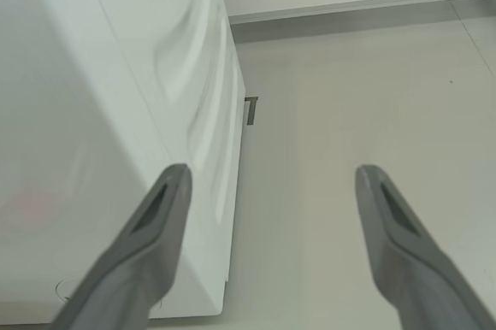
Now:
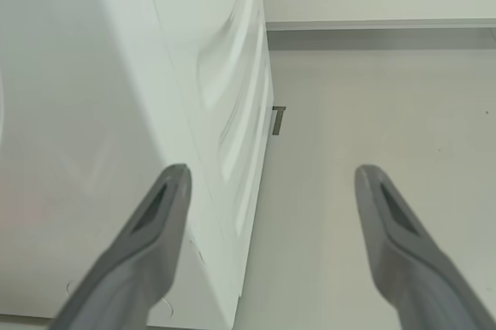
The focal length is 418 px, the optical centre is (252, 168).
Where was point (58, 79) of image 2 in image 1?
[17, 86]
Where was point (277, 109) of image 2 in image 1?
[250, 99]
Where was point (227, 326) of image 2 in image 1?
[216, 310]
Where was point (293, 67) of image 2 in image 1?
[263, 57]
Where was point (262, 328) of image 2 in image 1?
[251, 311]
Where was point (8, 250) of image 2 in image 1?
out of view
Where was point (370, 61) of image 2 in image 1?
[336, 44]
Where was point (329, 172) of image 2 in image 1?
[304, 155]
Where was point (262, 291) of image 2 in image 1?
[249, 276]
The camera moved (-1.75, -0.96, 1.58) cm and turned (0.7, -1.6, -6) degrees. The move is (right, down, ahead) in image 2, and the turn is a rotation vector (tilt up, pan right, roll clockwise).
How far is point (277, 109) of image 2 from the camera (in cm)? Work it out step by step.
Same point in image 1: (250, 99)
Lens distortion: small
Corrected for the turn = (250, 99) rotated by (-0.7, 1.6, 6) degrees = (269, 105)
Shift in x = 269 - 277 = -8 px, too small to triangulate
Estimated depth ≈ 79.3 cm
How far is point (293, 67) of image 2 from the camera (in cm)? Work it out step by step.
Same point in image 1: (263, 57)
Lens distortion: small
Corrected for the turn = (263, 57) rotated by (-0.7, 1.6, 6) degrees = (286, 65)
Shift in x = 286 - 293 = -7 px, too small to triangulate
Estimated depth ≈ 89.1 cm
